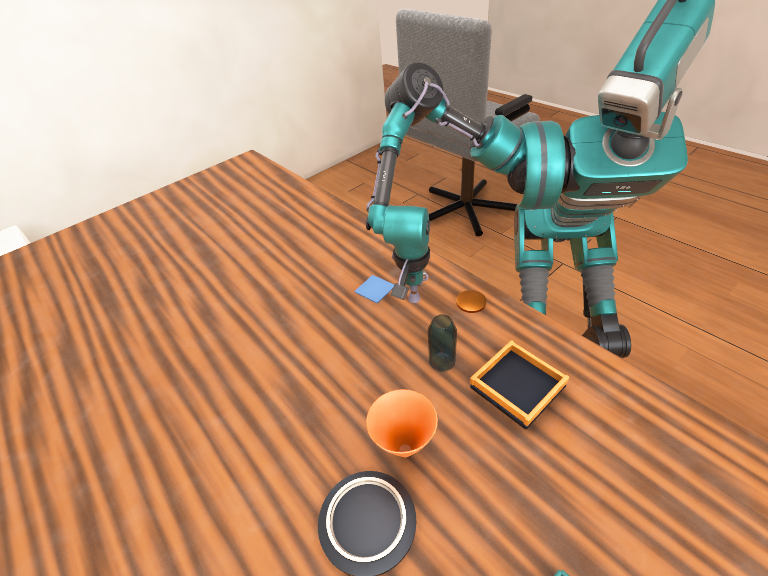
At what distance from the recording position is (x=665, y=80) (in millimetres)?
758

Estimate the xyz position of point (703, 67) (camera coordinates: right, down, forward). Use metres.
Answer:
(1.962, -1.354, 2.737)

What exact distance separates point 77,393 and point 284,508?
52.7 cm

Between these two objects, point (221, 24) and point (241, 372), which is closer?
point (241, 372)

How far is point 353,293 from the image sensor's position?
1.05 meters

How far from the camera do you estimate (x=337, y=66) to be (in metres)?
2.79

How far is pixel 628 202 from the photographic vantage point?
1057 millimetres

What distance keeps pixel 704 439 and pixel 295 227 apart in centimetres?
103.8

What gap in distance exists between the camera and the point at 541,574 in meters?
0.61

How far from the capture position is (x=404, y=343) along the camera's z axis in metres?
0.93

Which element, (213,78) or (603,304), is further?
(213,78)

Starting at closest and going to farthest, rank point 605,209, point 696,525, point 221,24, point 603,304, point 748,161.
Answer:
1. point 696,525
2. point 605,209
3. point 603,304
4. point 221,24
5. point 748,161

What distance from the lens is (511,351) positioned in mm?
868

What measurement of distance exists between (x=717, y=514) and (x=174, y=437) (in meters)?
0.88

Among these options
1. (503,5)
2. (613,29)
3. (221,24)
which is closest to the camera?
(221,24)

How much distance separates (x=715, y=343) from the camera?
1.77 meters

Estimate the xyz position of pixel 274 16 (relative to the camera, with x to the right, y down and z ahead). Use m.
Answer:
(-0.588, -1.457, 2.393)

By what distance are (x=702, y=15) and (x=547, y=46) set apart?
3047 millimetres

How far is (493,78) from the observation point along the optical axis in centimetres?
387.5

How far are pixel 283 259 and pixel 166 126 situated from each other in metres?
1.59

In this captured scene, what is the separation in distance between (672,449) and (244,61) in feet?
8.35

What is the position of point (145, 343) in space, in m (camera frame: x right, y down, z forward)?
(-0.531, 0.124, 0.994)
